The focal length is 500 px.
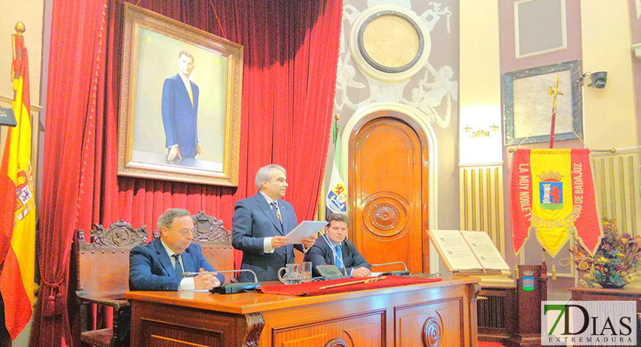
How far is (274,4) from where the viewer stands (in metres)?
5.18

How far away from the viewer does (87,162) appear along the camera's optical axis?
136 inches

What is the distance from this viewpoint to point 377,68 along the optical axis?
661 centimetres

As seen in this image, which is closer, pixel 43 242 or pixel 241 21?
pixel 43 242

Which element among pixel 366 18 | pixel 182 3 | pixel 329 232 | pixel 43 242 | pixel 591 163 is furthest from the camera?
pixel 366 18

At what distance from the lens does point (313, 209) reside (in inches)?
189

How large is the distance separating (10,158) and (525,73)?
568cm

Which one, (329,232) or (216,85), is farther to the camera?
(216,85)

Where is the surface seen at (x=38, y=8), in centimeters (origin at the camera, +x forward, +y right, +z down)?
(343, -195, -114)

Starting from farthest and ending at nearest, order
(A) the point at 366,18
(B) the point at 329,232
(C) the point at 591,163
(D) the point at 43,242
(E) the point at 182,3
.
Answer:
(A) the point at 366,18, (C) the point at 591,163, (E) the point at 182,3, (B) the point at 329,232, (D) the point at 43,242

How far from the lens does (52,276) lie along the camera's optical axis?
3.15 metres

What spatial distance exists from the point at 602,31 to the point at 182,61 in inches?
191

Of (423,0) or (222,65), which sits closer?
(222,65)

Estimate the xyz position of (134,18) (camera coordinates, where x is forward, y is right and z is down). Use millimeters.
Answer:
(4004, -1496, -1245)

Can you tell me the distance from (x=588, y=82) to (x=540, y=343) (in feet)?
10.1

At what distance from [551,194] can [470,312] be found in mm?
2531

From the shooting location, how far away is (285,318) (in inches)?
82.5

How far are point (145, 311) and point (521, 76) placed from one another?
5563 millimetres

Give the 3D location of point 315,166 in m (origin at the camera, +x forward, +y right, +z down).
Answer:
(4.82, -0.05, -0.06)

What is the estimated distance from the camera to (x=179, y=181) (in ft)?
14.0

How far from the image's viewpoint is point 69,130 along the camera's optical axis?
329cm

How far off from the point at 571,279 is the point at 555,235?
779 millimetres

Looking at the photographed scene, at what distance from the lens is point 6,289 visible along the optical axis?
2871 mm
